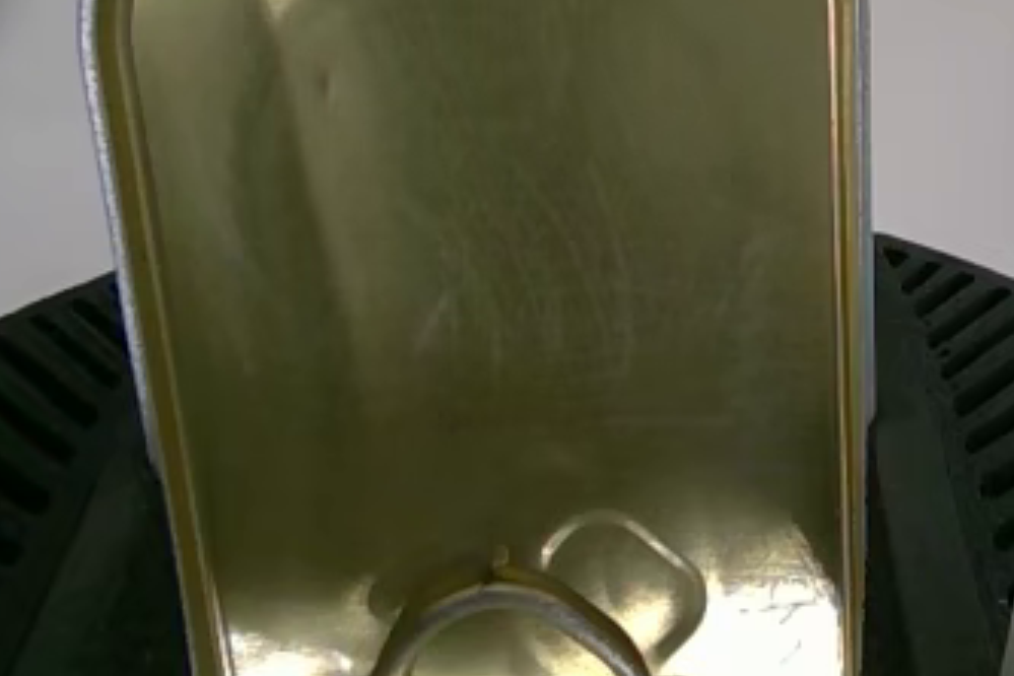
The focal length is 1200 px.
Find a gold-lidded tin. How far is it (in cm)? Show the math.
Location: (473, 68)
Edge pixels: (134, 360), (865, 341)
Size in pixels = sqrt((865 - 134)^2 + (360 - 341)^2) = 731 px
Physical size ≈ 5.2 cm
Distance = focal length * physical size / size in pixels = 1200 * 5.2 / 731 = 8.5 cm
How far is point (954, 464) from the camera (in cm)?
8.3
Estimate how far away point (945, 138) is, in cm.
25.9
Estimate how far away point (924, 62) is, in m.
0.26
